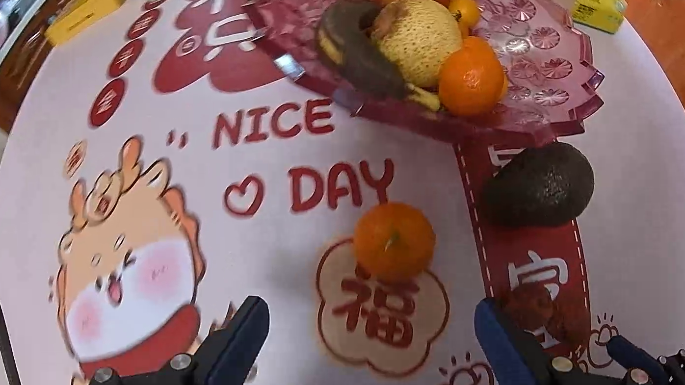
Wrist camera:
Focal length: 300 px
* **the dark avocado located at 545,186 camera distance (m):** 0.155
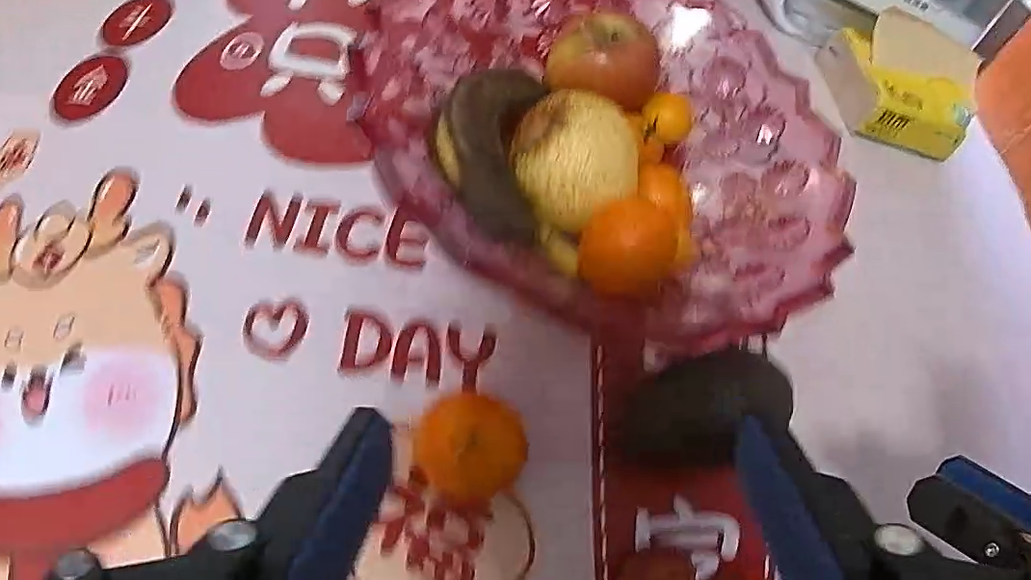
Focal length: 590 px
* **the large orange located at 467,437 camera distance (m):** 0.211
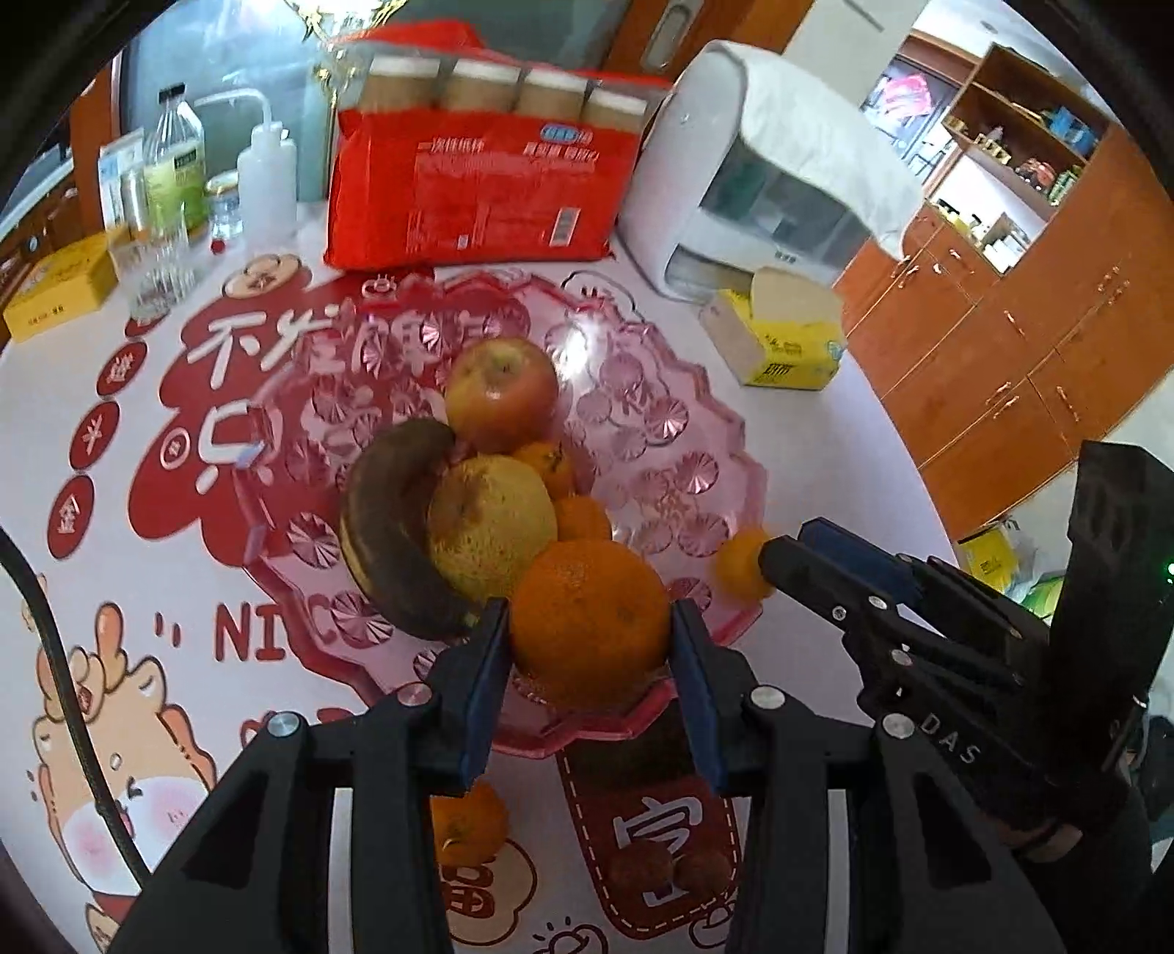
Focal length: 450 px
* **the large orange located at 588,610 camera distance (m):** 0.102
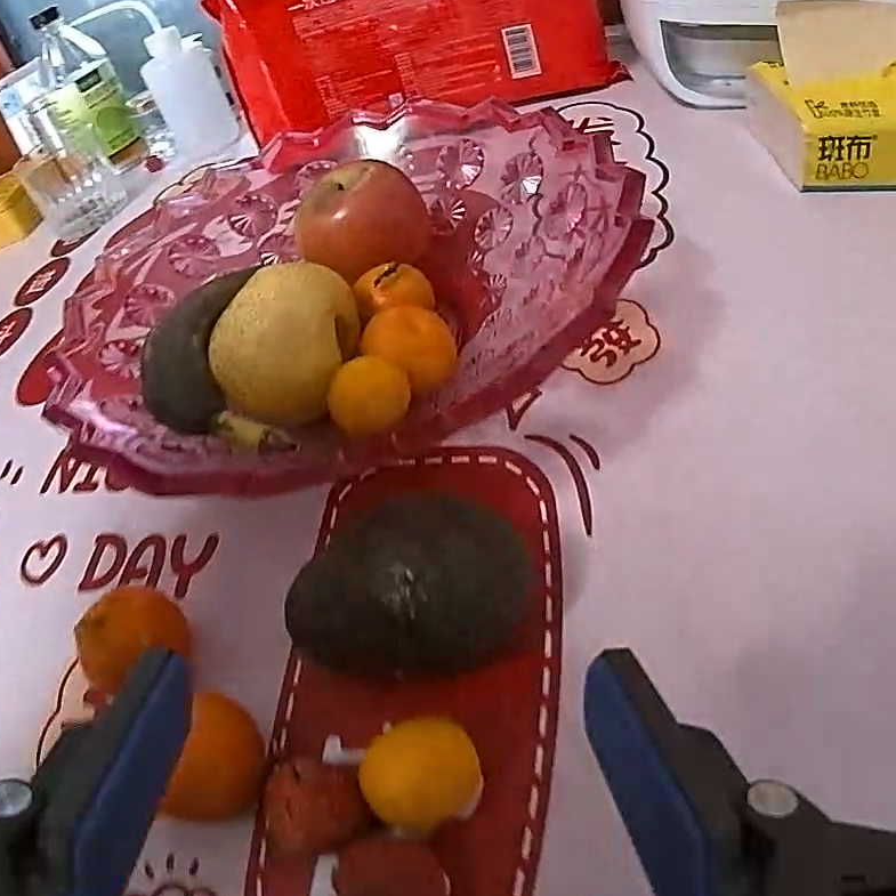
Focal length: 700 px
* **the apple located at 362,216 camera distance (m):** 0.315
